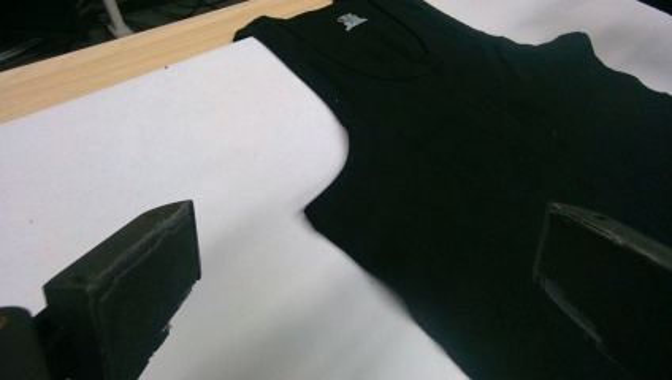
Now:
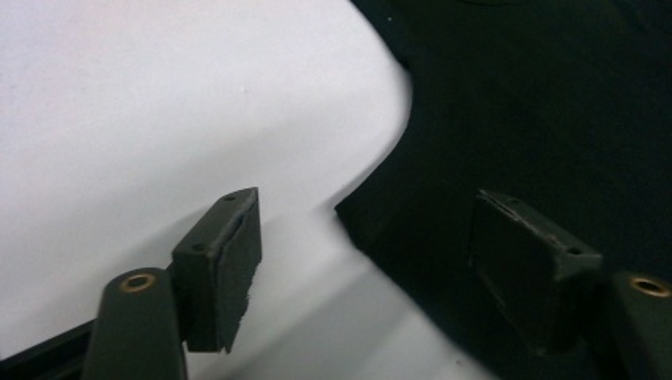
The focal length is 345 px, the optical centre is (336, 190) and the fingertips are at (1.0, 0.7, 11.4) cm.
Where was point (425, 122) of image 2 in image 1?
[355, 160]
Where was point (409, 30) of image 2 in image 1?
[349, 106]
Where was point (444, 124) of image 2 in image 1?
[367, 160]
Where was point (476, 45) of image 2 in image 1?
[393, 108]
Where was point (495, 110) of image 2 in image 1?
[401, 148]
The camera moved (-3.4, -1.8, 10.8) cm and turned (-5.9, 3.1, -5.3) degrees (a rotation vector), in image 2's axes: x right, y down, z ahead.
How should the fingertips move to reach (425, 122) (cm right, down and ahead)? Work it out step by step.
Same point in image 1: (355, 160)
Lens distortion: small
Corrected for the turn = (355, 160) rotated by (5.9, -3.1, 5.3) degrees = (341, 125)
Disparity in x = 341 - 425 = -84 px
Pixels from centre = 341 - 336 = 5 px
Depth = (focal length * move right - pixels from centre * move ahead) / disparity = (345 * (-3.4) - 5 * 10.8) / (-84) = (-1173 - 54) / (-84) = -1227 / (-84) = 14.6 cm
Right of the camera = (x - centre x) * depth / focal length = (425 - 336) * 14.6 / 345 = 3.8 cm
Down from the camera = (y - centre y) * depth / focal length = (122 - 190) * 14.6 / 345 = -2.9 cm
From the fingertips = (right, down, depth) - fingertips = (3.8, -2.9, 14.6) - (1.0, 0.7, 11.4) = (2.8, -3.6, 3.2) cm
Between the fingers? no
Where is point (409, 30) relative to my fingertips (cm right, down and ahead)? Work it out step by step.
Same point in image 1: (349, 106)
Lens distortion: small
Corrected for the turn = (349, 106) rotated by (5.9, -3.1, 5.3) degrees = (340, 68)
Disparity in x = 340 - 409 = -69 px
Pixels from centre = 340 - 336 = 4 px
Depth = (focal length * move right - pixels from centre * move ahead) / disparity = (345 * (-3.4) - 4 * 10.8) / (-69) = (-1173 - 43.2) / (-69) = -1216.2 / (-69) = 17.6 cm
Right of the camera = (x - centre x) * depth / focal length = (409 - 336) * 17.6 / 345 = 3.7 cm
Down from the camera = (y - centre y) * depth / focal length = (30 - 190) * 17.6 / 345 = -8.2 cm
From the fingertips = (right, down, depth) - fingertips = (3.7, -8.2, 17.6) - (1.0, 0.7, 11.4) = (2.7, -8.9, 6.2) cm
Between the fingers? no
